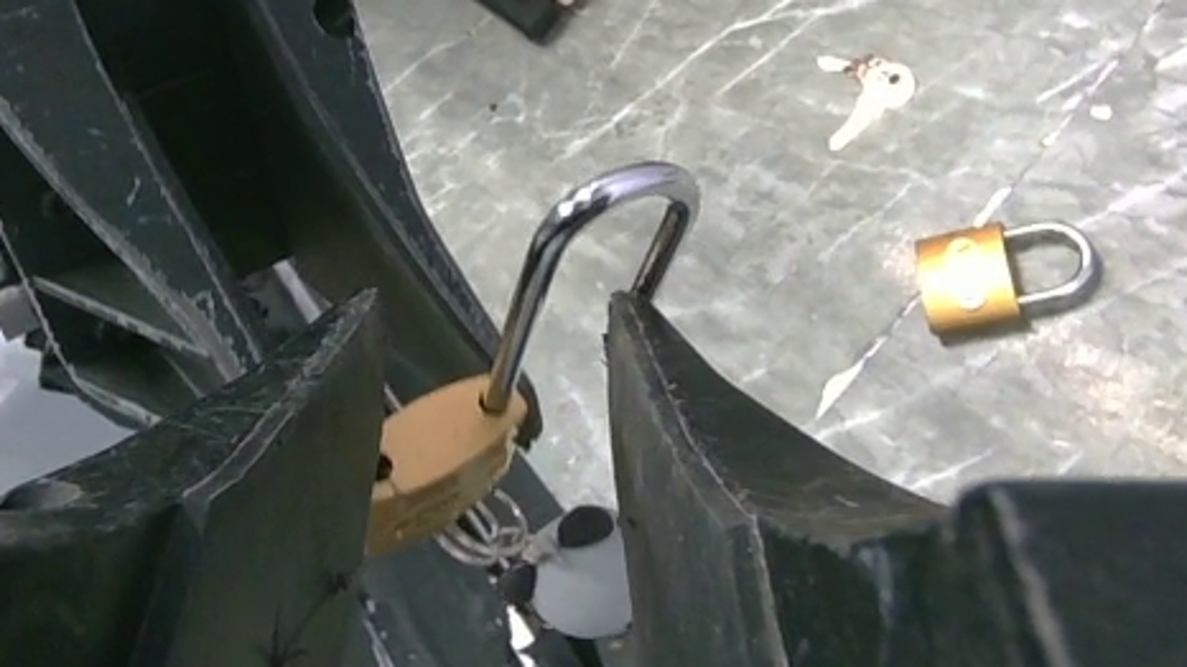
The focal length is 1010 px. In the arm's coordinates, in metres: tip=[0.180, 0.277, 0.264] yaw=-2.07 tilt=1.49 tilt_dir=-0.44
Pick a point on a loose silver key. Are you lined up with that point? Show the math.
Loose silver key: at (867, 90)
Where the gripper would land if lowered vertically: (513, 320)
Gap right in the image ≈ -0.005 m, ignoring height (the point only appears right of the landing spot because of the viewpoint)
Gap up in the image ≈ 0.207 m
Image right, in the arm's axes = (cos(yaw), sin(yaw)) = (cos(-2.07), sin(-2.07)) = (-0.479, -0.878)
Image up, in the arm's axes = (-sin(yaw), cos(yaw)) = (0.878, -0.479)
Move = gap right * image right + gap up * image up = -0.005 * (-0.479, -0.878) + 0.207 * (0.878, -0.479) = (0.184, -0.095) m
Goal = tip + move = (0.180, 0.277) + (0.184, -0.095) = (0.364, 0.182) m
Length of the move = sqrt(0.184^2 + (-0.095)^2) = 0.207 m
Lined up (within 0.02 m)? 0.207 >= 0.02, so no
